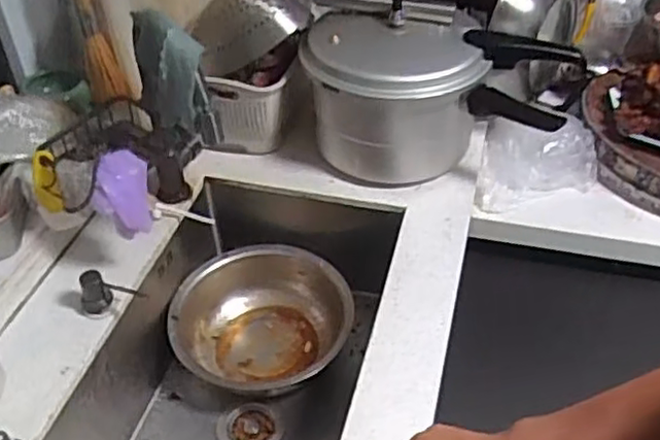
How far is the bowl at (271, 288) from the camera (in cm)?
119.4
